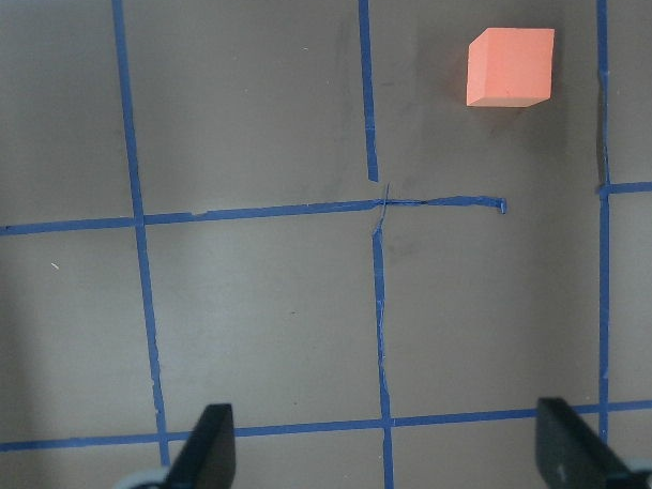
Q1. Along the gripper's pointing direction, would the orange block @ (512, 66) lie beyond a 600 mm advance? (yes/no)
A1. No.

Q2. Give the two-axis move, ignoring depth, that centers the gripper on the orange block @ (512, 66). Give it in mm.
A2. Right: 133 mm, then up: 175 mm.

